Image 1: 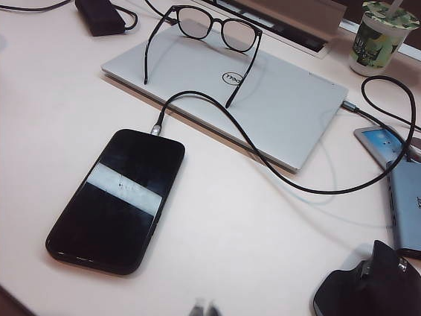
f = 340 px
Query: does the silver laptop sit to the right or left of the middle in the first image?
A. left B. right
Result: B
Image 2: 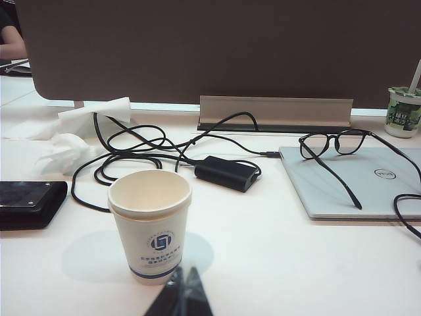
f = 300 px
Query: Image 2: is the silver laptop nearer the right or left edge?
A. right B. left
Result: A
